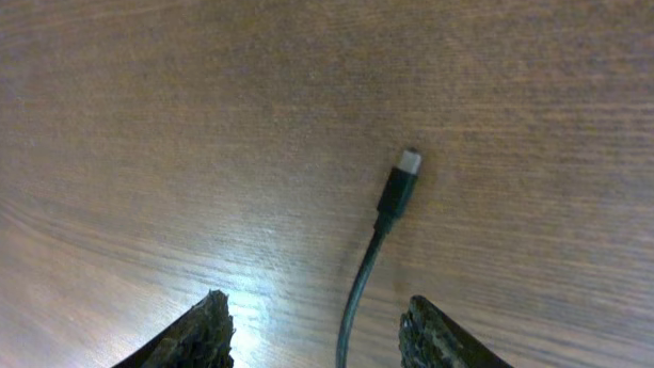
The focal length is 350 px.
- Tell me how far into the scene pixel (243, 116) sits, measured from the camera.
- about 16.9cm
- How far is pixel (124, 341) from where the picture was taken?
- about 26.6cm
- Not the pixel distance, the real one: how far is pixel (124, 341) from pixel (399, 88)?
- about 28.1cm
- At what distance from the camera does pixel (204, 191) appear?
- about 19.1cm
